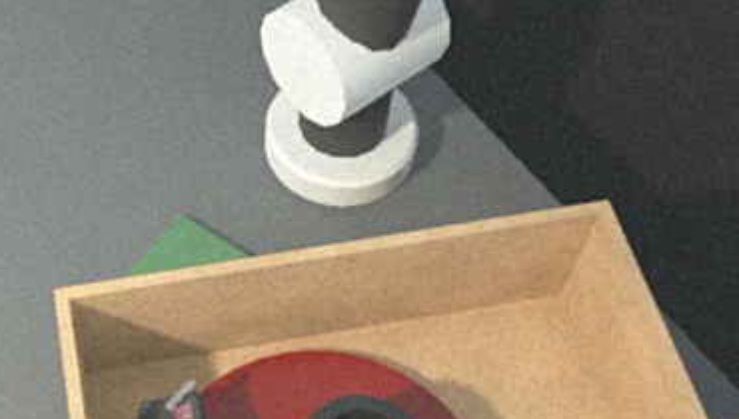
Which sits further from the lens, the surface at column 194, row 44 or the key located at column 160, row 416?
The surface at column 194, row 44
Work out how far the key located at column 160, row 416 is from the surface at column 600, row 302.
333 mm
Quick one: depth of the surface at column 692, row 410?
793 mm
What's the camera depth reading for the surface at column 206, row 284?
818 mm
How far back from the lens is the surface at column 600, row 302?
899 mm
From this vantage point, how far off is the surface at column 194, row 314?
849 mm
depth from camera for the surface at column 712, row 374
948 mm
